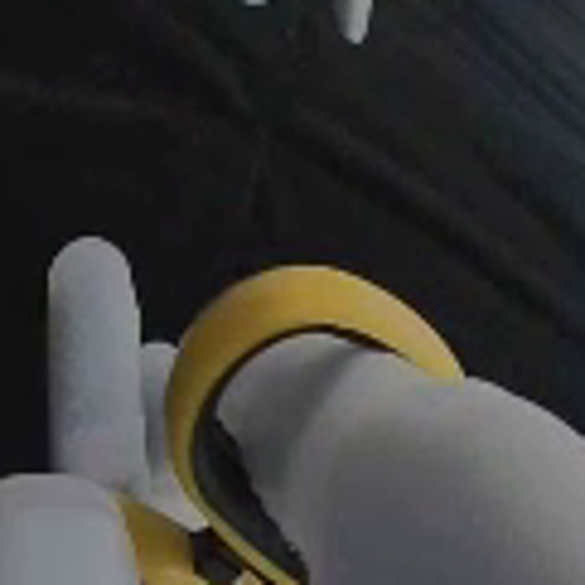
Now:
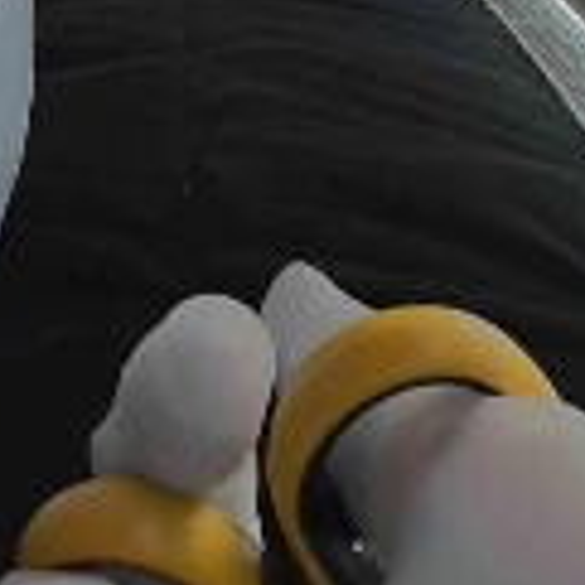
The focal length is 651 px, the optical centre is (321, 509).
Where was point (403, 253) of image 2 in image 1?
[490, 208]
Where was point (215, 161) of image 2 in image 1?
[327, 25]
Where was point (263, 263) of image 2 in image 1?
[345, 142]
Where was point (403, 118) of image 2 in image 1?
[518, 82]
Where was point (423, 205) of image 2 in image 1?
[512, 168]
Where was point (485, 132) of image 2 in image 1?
out of view
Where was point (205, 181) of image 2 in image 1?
[312, 37]
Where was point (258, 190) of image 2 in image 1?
[360, 72]
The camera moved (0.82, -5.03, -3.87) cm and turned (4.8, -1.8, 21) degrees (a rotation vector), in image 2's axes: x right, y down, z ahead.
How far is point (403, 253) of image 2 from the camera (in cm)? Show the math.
Match in image 1: (490, 208)
Lens distortion: too large to triangulate
Depth by eye ≈ 114.0 cm
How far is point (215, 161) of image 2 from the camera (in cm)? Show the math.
Match in image 1: (327, 25)
Lens distortion: too large to triangulate
Depth by eye ≈ 112.4 cm
